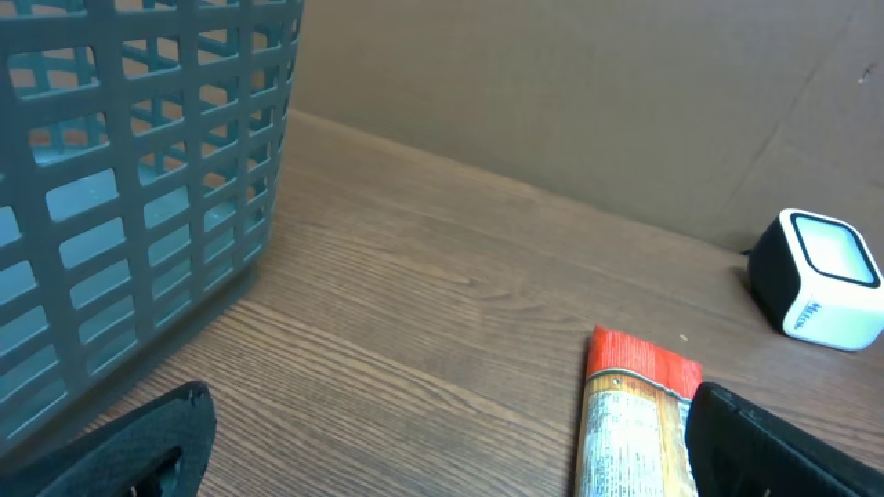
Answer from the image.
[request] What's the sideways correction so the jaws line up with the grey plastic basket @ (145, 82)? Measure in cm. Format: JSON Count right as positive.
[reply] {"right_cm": -11.3}
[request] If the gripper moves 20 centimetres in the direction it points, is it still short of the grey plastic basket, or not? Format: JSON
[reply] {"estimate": false}
